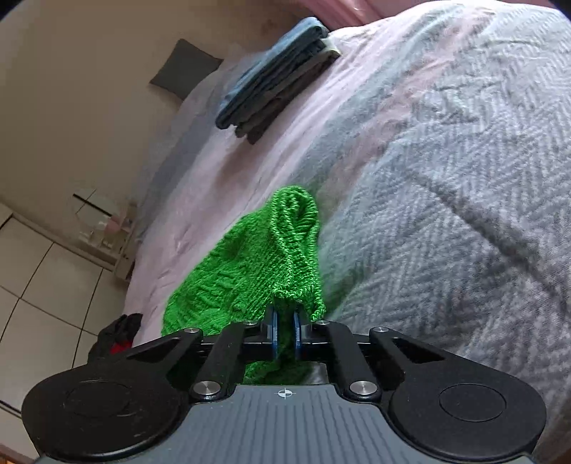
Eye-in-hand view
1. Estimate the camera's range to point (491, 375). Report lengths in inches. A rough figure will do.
2 in
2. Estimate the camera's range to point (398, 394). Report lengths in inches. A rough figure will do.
2 in
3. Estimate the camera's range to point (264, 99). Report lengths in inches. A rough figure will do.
20 in
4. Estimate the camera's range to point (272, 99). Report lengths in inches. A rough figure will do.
20 in
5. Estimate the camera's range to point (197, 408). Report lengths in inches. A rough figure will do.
2 in
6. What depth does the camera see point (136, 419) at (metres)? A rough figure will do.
0.04 m
